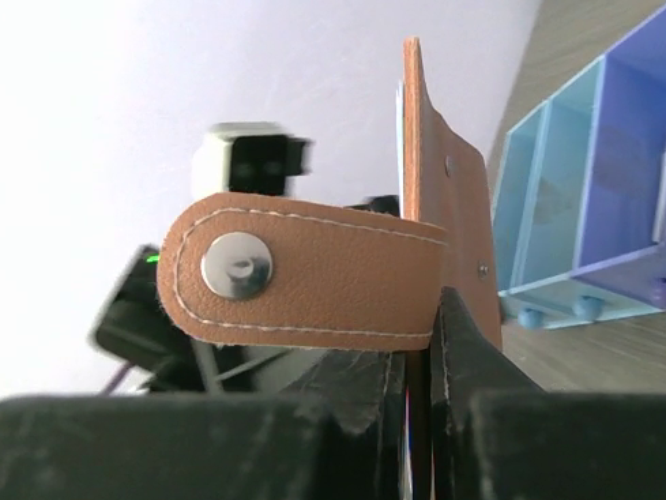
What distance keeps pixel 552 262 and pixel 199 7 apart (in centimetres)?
58.4

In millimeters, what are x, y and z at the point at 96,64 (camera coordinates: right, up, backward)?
(-288, 230, -776)

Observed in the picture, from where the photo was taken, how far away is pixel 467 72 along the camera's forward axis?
2.665ft

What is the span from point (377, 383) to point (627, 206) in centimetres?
32.7

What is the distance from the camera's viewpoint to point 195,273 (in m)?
0.083

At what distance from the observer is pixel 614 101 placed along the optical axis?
1.204 feet

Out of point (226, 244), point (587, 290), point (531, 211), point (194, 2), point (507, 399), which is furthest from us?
point (194, 2)

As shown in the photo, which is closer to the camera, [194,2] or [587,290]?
[587,290]

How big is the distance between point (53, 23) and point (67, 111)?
105mm

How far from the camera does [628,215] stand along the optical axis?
13.78 inches

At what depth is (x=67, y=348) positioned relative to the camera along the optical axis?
2.679 ft

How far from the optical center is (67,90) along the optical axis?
2.550 feet

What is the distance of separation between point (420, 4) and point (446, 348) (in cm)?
79.3

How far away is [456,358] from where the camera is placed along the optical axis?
0.091 meters

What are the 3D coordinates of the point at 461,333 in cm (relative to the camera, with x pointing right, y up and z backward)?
(2.3, -1.5, -10.3)

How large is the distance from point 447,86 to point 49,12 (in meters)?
0.505

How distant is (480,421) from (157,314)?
354 millimetres

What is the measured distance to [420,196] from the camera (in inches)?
4.75

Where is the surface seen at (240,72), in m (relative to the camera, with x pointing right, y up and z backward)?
(-0.117, 0.231, -0.790)

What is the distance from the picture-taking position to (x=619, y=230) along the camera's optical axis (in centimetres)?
34.6

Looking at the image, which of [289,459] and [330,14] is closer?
[289,459]

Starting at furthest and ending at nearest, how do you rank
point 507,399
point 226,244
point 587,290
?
1. point 587,290
2. point 226,244
3. point 507,399

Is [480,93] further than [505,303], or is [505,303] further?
[480,93]
